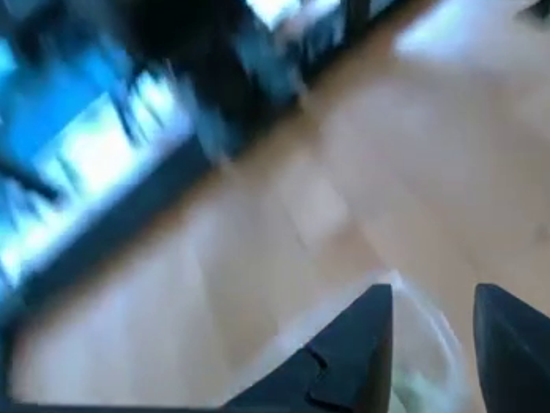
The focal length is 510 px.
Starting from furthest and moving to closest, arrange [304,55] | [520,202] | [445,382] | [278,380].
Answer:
[304,55] → [520,202] → [445,382] → [278,380]

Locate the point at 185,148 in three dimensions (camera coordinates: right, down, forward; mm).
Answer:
(-93, -61, 580)

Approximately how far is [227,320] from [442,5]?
0.350 m

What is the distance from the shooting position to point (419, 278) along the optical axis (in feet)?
1.063

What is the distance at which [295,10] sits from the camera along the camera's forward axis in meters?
0.549

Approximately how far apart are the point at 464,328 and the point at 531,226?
0.251 ft

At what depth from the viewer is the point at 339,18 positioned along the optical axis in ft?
1.747

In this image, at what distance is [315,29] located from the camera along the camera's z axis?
54.0 cm

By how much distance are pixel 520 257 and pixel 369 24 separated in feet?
1.085

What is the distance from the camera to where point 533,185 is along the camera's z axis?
30.6 cm

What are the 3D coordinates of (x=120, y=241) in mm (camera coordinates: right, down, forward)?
(-163, 39, 590)

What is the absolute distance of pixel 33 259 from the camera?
0.651m

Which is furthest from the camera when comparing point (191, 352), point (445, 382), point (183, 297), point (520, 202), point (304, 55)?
point (304, 55)

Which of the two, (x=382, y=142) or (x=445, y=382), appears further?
(x=382, y=142)

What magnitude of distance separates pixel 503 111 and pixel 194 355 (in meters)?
0.304

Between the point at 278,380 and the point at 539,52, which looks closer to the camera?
the point at 278,380

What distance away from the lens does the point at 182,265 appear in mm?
497

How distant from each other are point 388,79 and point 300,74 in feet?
0.380

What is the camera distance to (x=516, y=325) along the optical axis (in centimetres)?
7.7

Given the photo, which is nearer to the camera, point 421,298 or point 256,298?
point 421,298

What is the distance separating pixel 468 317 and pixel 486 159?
0.387ft

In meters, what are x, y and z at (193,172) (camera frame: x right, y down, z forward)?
(-0.084, -0.036, 0.574)

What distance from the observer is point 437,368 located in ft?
0.929
